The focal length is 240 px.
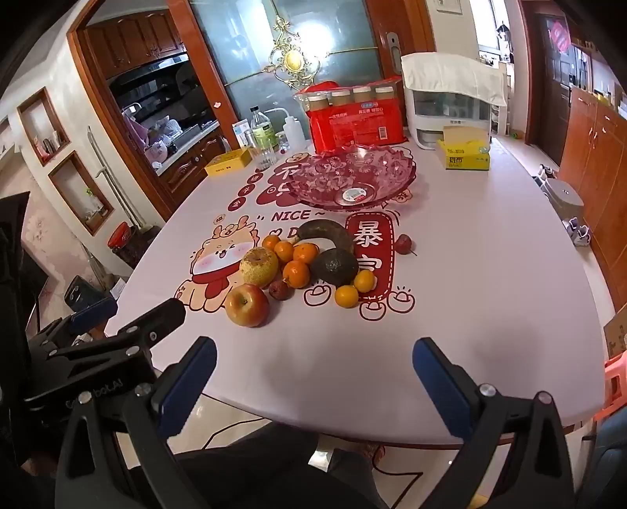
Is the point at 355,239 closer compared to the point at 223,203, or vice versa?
the point at 355,239

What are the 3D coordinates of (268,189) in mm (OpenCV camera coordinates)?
(-130, -227, 641)

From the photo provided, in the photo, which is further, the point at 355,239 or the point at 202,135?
the point at 202,135

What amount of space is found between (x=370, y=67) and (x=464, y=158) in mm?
457

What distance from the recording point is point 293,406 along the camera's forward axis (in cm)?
28.0

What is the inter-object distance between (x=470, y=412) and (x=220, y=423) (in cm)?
123.6

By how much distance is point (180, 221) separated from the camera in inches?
26.96

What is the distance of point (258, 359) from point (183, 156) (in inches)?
69.20

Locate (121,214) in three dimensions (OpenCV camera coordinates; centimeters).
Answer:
(-136.4, -38.9, 125.8)

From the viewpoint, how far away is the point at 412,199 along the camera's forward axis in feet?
1.536

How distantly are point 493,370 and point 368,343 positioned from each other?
18.6 centimetres

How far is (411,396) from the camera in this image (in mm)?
250

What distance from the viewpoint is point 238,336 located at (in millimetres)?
367

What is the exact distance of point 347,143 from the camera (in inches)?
25.67

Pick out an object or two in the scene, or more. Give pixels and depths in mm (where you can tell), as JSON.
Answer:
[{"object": "dark avocado", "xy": [334, 266], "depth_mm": 353}, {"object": "empty pink glass bowl", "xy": [404, 170]}, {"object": "red apple", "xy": [247, 304], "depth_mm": 344}, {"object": "yellow pear", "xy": [259, 265], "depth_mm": 381}]

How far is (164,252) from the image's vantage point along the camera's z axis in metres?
0.595

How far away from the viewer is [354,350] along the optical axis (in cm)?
31.0

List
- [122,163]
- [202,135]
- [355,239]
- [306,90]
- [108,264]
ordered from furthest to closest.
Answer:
[202,135] > [108,264] > [122,163] > [306,90] > [355,239]
